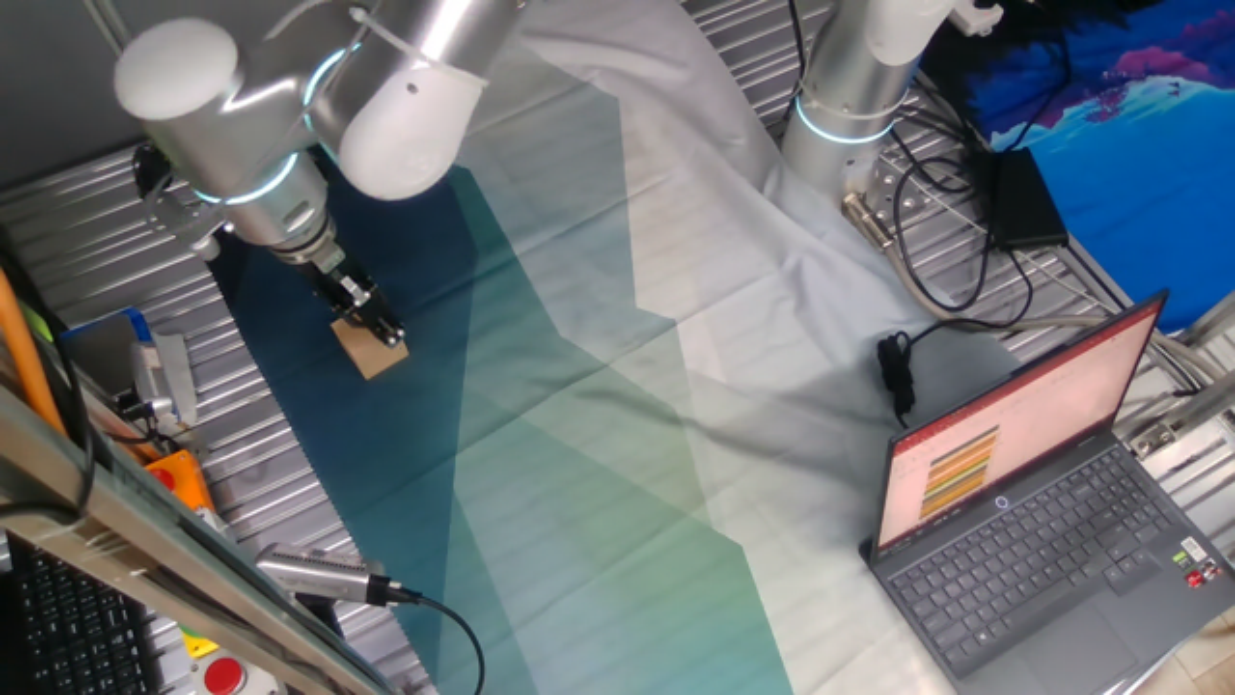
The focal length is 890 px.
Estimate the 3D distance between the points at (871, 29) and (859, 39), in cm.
2.7
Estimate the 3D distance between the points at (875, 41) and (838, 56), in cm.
5.6
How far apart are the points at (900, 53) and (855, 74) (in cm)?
5.1
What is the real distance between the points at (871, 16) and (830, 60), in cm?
9.7
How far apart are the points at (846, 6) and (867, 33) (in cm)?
3.7
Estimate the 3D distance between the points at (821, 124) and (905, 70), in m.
0.12
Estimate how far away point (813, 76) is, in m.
1.04
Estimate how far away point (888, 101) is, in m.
1.03
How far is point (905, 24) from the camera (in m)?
0.92
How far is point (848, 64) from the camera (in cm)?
98.4
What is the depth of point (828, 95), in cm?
103.2
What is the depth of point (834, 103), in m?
1.03
